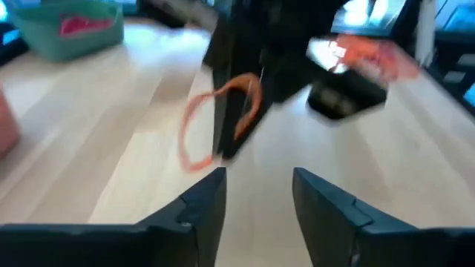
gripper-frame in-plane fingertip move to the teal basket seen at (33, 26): left: 298 mm; up: 86 mm
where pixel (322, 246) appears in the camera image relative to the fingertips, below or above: below
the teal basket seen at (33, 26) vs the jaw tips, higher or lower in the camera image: higher
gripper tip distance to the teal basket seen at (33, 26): 408 mm
